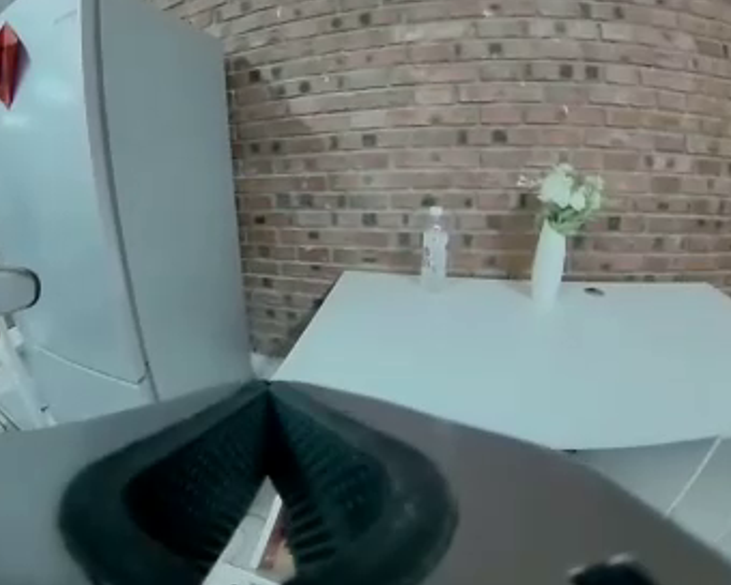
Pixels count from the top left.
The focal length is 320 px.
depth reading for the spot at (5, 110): 32.5 cm.
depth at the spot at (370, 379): 59.4 cm.
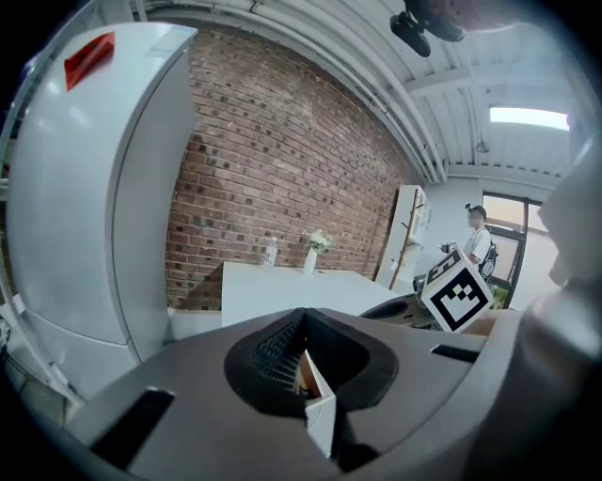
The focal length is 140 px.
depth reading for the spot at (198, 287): 76.3 cm.
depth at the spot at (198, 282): 75.5 cm.
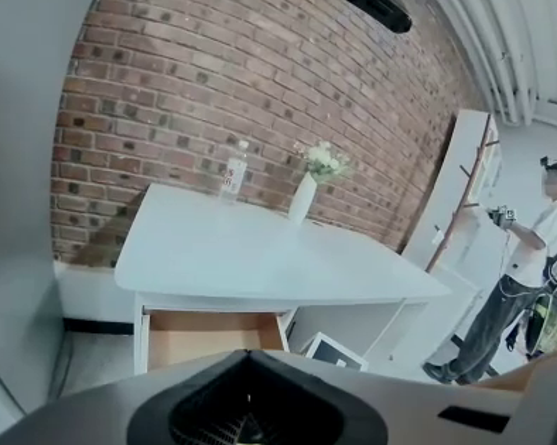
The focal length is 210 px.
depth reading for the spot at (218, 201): 73.8 cm.
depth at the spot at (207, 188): 78.9 cm.
